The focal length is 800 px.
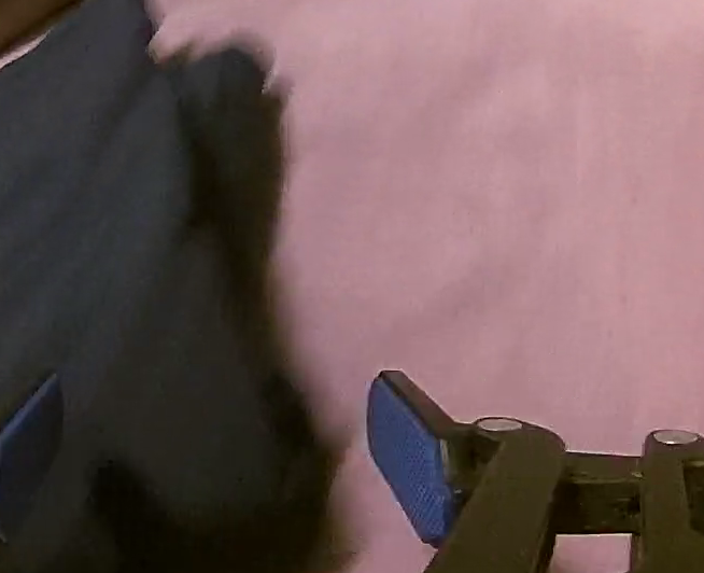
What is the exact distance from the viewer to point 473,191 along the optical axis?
24.9cm

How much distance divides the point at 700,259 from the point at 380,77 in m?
0.161

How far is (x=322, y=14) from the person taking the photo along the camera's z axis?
0.367m

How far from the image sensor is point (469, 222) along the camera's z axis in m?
0.241

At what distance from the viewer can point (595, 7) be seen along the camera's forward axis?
28.8cm

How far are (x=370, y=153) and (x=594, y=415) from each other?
13.6 centimetres

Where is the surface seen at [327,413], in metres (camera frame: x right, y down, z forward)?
(-0.006, 0.034, 0.213)

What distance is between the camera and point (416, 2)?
1.121ft

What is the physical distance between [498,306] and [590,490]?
4.94 inches

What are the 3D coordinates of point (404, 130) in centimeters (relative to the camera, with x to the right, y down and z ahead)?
(1.9, -5.5, 28.2)

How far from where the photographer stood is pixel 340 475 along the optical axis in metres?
0.198

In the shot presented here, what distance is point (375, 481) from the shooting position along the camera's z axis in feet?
0.637

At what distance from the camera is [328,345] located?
229mm

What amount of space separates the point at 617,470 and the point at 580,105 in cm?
18.7

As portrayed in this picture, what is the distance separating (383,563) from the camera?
177 mm

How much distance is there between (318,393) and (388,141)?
0.345 ft

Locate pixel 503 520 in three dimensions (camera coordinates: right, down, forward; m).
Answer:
(0.016, 0.024, 0.078)
